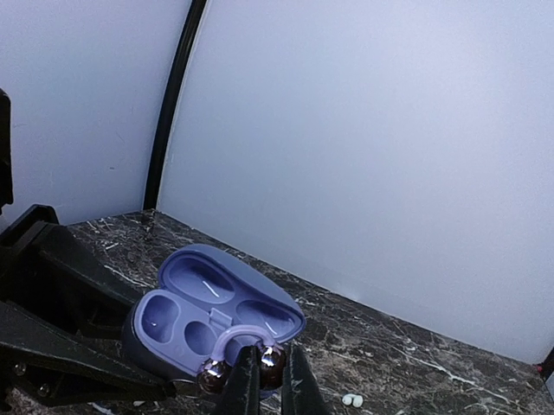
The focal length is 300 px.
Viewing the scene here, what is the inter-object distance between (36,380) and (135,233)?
1.927 ft

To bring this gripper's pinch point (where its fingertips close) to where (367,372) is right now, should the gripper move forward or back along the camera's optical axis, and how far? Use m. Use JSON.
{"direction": "forward", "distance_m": 0.295}

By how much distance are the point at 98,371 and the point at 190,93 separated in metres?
0.795

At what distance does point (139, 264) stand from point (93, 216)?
0.941ft

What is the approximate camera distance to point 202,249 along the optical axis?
102 millimetres

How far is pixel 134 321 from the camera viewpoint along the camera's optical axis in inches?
3.31

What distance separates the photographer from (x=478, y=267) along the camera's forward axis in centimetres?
51.9

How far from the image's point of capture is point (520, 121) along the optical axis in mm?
442

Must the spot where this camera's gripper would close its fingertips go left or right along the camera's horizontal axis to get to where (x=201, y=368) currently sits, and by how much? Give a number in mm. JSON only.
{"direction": "left", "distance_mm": 23}

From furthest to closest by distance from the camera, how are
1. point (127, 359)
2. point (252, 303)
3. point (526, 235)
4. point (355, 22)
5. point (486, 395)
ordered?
point (355, 22) → point (526, 235) → point (486, 395) → point (252, 303) → point (127, 359)

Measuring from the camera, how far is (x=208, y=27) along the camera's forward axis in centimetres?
71.3

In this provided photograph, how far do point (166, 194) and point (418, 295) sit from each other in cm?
72.4

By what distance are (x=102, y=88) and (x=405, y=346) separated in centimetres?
84.7

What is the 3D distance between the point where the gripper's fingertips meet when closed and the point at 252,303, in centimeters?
2.4

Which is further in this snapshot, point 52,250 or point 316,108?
point 316,108

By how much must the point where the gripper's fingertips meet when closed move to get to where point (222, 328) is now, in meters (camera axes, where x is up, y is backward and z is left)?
(0.005, -0.014, 0.018)

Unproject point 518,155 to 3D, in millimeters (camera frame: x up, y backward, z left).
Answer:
(110, -455, -517)

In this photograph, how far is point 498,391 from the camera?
356 millimetres

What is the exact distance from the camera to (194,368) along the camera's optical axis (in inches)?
3.44

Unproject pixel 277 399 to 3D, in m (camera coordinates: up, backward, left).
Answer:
(-0.234, -0.312, -0.011)

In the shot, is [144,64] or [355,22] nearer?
[355,22]

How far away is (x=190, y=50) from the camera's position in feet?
2.447

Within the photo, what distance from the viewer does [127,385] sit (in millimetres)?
85

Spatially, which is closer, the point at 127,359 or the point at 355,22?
the point at 127,359

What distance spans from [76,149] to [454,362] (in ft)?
3.018

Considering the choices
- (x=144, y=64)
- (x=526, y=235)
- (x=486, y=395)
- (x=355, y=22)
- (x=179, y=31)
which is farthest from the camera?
(x=179, y=31)

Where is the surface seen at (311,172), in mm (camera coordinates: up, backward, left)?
(80, -652, -94)
